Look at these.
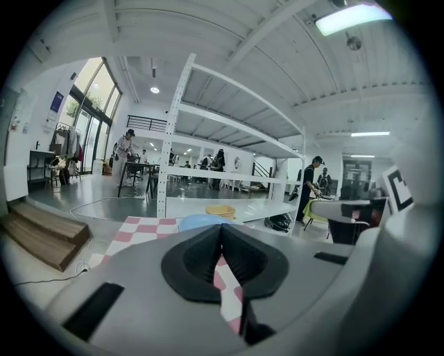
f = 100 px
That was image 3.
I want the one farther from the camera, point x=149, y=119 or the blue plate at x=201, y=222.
point x=149, y=119

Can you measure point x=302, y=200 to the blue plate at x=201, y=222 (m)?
2.56 metres

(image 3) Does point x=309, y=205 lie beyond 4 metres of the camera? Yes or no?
no

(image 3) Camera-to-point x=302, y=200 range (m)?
2.03 metres

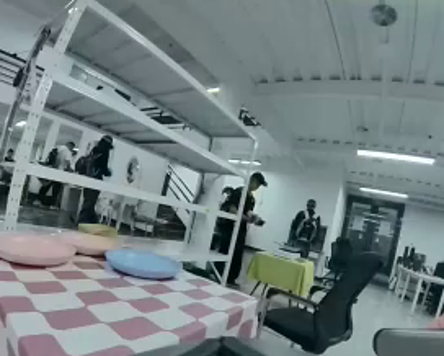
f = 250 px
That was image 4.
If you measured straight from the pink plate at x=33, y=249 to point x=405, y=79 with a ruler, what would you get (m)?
3.43 metres

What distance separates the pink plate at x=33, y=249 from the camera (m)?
0.58 metres

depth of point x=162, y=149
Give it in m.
2.08 metres

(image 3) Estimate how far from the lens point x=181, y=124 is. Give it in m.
0.92 metres

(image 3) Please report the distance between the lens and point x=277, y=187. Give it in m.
1.96 metres

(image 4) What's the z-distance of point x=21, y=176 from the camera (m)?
0.86 metres

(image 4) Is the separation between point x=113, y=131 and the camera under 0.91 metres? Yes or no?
no

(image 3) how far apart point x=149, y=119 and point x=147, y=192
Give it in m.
4.78 metres

